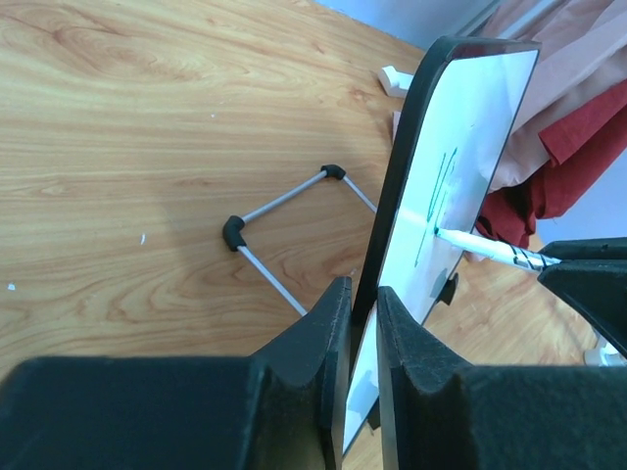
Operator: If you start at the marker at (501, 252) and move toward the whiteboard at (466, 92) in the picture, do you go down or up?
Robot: up
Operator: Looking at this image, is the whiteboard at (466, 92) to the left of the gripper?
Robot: no
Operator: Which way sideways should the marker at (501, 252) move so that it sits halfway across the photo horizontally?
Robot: left
